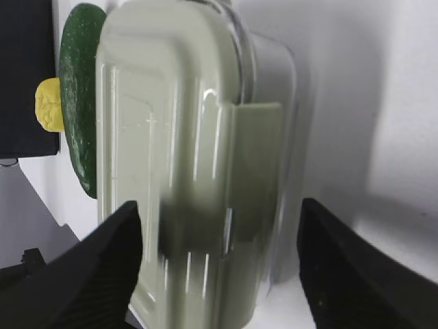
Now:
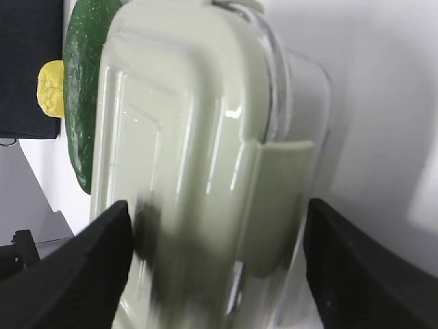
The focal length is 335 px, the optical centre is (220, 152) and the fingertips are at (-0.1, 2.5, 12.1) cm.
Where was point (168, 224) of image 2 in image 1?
[166, 193]
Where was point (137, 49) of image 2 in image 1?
[128, 43]
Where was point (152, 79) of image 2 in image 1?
[142, 67]
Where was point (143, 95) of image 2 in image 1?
[136, 82]
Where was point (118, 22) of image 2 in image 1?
[107, 26]
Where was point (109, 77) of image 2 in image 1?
[104, 74]
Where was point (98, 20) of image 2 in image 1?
[88, 35]
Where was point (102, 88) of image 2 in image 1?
[99, 84]
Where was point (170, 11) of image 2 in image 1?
[152, 9]
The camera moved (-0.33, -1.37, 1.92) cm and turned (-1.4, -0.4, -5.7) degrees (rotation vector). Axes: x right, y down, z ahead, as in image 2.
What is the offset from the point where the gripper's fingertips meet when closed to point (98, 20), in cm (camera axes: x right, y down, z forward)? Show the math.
Same point in image 1: (88, 35)
Lens distortion: small
With the camera's turn undone = (88, 35) rotated by (1.4, 0.4, 5.7) degrees = (102, 14)
Parallax in y = 14 - 20 = -6 px, too small to triangulate
Depth by eye: about 25.5 cm
Right of the camera: about -9.2 cm
Down from the camera: about -9.9 cm
From the fingertips = (right, down, depth) - fingertips = (-9.2, -9.9, 25.5) - (-0.1, 2.5, 12.1) = (-9.1, -12.4, 13.4) cm
Between the fingers? no
